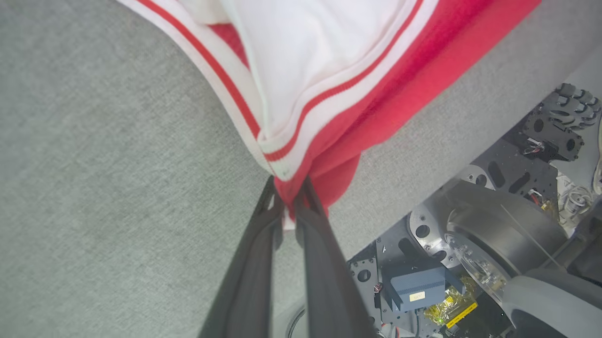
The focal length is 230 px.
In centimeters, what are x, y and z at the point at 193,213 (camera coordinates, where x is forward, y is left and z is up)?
(13.8, 6.5, -3.2)

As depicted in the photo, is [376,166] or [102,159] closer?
[102,159]

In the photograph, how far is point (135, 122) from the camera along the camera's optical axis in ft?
0.394

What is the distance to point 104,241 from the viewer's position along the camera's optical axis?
5.21 inches

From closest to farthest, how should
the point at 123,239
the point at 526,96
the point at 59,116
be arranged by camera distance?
1. the point at 59,116
2. the point at 123,239
3. the point at 526,96

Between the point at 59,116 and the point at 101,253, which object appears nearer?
the point at 59,116

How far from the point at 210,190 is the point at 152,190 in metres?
0.032

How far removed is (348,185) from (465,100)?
0.101m

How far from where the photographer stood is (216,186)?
136mm

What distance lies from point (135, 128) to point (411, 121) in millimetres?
165

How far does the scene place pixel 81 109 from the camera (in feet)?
0.376

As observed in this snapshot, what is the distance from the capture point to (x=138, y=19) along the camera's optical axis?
11.0 centimetres

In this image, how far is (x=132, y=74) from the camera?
0.115 m

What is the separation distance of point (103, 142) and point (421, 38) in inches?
7.43

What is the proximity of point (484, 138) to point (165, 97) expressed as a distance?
0.215m

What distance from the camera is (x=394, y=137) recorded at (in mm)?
152

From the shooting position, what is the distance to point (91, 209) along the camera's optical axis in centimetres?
12.7

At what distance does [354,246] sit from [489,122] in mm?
136

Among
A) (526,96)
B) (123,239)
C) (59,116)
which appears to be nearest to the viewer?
(59,116)

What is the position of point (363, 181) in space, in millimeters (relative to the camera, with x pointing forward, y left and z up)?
(157, -43, -13)

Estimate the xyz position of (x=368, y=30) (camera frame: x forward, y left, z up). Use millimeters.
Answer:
(120, -36, 70)

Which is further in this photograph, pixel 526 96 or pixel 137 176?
pixel 526 96

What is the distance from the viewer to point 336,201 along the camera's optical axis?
0.512 ft
